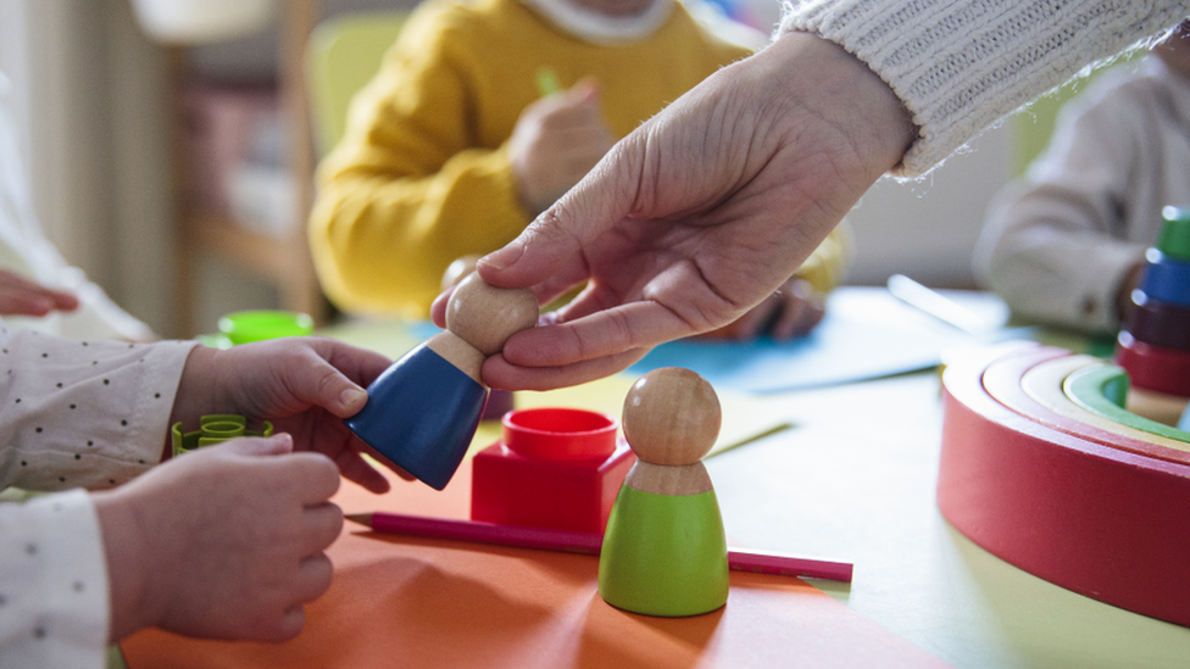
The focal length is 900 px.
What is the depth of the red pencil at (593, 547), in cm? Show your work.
Edge pixels: (345, 518), (851, 572)
Actual span across the view ≈ 27.9 cm
Span in the image = √((851 − 345)² + (572 − 518)²) = 509 px
Distance from the camera = focal length × actual span ÷ span in the image = 900 × 27.9 ÷ 509 = 49.3 cm
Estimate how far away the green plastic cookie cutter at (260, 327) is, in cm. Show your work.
Edge pixels: (219, 331), (311, 318)
Actual span across the view ≈ 7.4 cm
Span in the image = √((311 − 219)² + (331 − 318)²) = 93 px
Distance from the camera = focal length × actual span ÷ span in the image = 900 × 7.4 ÷ 93 = 71.6 cm
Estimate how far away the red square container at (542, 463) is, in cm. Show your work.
Edge pixels: (472, 462), (635, 462)
Actual span across the view ≈ 9.2 cm
Span in the image = 635 − 472 = 163 px
Distance from the camera = focal length × actual span ÷ span in the image = 900 × 9.2 ÷ 163 = 50.8 cm
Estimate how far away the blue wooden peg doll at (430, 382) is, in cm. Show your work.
Edge pixels: (527, 288), (405, 471)
Actual span across the view ≈ 11.3 cm
Span in the image = √((527 − 405)² + (471 − 288)²) = 220 px
Distance from the camera = focal length × actual span ÷ span in the image = 900 × 11.3 ÷ 220 = 46.2 cm
